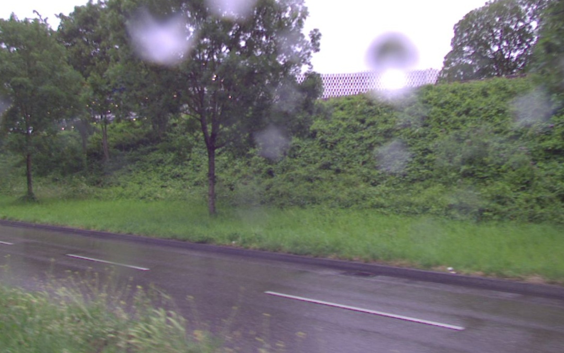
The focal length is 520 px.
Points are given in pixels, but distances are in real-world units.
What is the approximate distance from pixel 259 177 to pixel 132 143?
16.4 m

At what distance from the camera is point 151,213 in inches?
838

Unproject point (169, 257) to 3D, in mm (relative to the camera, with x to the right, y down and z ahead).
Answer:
(-3148, 2197, 14493)

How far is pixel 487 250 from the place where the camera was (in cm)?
1122

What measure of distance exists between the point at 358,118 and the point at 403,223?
11.4m

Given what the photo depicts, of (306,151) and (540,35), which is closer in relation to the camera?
(540,35)

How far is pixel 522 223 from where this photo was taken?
47.7ft

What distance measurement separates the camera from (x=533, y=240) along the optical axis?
12.0 meters

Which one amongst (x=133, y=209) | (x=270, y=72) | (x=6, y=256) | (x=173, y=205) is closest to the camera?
(x=6, y=256)

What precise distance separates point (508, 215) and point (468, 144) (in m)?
5.23

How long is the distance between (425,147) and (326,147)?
5374 millimetres

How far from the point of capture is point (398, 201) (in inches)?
689

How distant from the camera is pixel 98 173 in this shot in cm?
3620

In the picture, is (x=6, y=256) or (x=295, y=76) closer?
(x=6, y=256)

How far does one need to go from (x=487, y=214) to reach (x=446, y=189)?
10.9 feet

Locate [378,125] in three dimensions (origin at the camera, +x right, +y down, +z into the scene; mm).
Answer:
(4487, -2325, 24732)

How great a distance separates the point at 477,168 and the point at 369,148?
556cm

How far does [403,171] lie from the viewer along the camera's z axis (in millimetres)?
20771

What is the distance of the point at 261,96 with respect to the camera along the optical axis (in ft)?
54.0

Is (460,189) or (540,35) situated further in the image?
(460,189)

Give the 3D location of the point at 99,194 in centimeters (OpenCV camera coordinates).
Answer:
(-1082, 103, 3057)

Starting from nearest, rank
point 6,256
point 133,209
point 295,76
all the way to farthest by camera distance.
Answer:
point 6,256, point 295,76, point 133,209

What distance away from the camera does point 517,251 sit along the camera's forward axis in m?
11.4
